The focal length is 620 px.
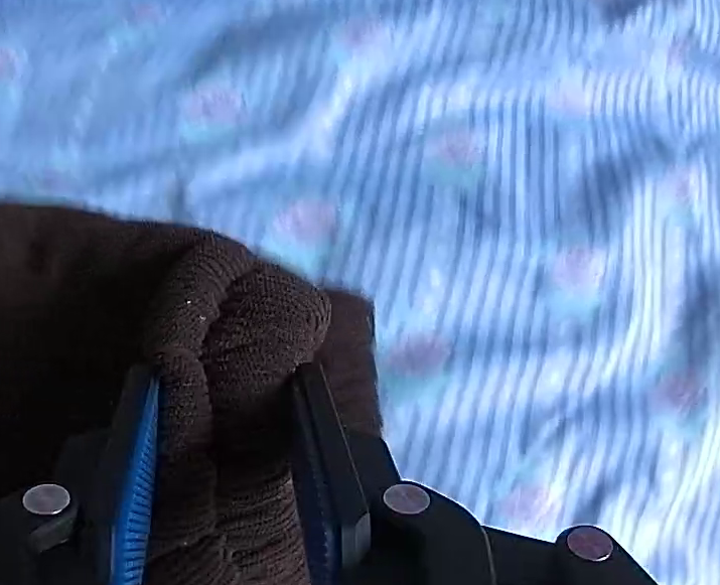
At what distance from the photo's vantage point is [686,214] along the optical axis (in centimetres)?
23.9

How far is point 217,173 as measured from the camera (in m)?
0.228

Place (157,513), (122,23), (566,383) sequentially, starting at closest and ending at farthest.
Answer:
(157,513)
(566,383)
(122,23)

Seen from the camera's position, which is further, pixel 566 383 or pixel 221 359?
pixel 566 383

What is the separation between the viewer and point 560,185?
24.0cm

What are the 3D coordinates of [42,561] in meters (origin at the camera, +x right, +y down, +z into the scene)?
(-0.038, 0.036, 0.066)

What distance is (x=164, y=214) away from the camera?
0.221m

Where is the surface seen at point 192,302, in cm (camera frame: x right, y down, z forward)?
(-3.2, 0.2, 11.7)

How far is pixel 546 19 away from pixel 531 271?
124 millimetres

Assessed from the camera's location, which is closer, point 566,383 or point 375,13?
point 566,383

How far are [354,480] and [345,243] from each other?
14.5cm

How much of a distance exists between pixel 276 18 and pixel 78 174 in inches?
4.31

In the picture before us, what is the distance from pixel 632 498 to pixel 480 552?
15.8 centimetres

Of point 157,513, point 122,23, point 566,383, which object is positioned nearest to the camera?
point 157,513

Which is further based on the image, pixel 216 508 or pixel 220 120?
pixel 220 120

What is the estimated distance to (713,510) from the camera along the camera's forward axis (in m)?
0.200

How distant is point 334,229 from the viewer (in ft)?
0.738

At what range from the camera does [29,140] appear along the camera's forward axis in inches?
8.87

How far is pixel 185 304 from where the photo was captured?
0.116 meters

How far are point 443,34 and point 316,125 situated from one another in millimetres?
73

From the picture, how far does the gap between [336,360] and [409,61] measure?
0.492 ft

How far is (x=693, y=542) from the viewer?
19.6 centimetres

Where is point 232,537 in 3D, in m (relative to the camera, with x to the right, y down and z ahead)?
(-0.023, 0.049, 0.115)
